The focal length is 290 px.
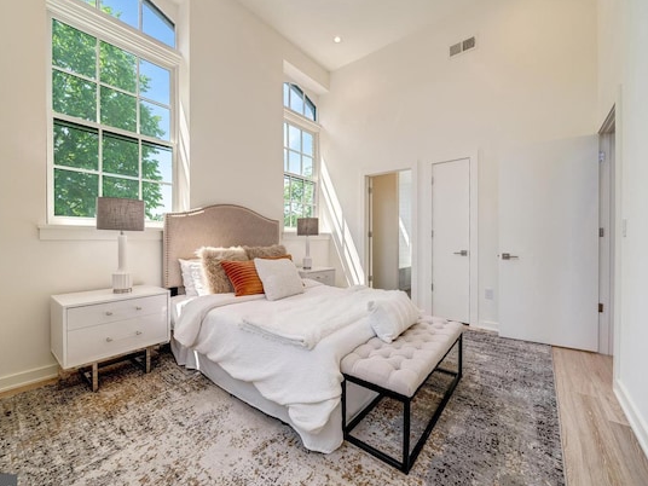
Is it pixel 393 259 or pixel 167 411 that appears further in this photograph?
pixel 393 259

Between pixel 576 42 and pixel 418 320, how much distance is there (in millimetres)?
3237

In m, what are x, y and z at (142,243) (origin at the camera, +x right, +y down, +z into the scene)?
(-1.70, 0.01, 2.66)

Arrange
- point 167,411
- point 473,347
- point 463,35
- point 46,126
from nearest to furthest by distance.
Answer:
point 167,411
point 46,126
point 473,347
point 463,35

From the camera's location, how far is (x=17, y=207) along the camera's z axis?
202 centimetres

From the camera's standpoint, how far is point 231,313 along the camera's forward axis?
203 centimetres

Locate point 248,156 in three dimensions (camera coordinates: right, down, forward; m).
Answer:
(-0.95, -1.08, 3.59)

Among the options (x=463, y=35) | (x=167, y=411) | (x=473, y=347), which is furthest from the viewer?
(x=463, y=35)

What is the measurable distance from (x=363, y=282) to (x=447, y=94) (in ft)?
9.35

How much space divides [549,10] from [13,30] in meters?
4.77

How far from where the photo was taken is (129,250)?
8.46 feet

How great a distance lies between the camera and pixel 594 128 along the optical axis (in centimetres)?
286

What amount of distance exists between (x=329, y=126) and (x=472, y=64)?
88.3 inches

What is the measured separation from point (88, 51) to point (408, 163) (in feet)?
12.0

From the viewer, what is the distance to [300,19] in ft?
12.2

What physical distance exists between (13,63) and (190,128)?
1261mm

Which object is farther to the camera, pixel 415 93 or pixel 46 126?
pixel 415 93

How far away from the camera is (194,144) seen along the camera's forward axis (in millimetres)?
3017

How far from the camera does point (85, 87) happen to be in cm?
243

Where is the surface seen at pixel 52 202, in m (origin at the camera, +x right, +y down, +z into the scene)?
(-2.12, -0.31, 2.22)

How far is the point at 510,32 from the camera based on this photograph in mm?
3276

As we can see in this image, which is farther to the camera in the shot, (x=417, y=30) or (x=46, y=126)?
(x=417, y=30)

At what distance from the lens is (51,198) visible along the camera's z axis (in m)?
2.20
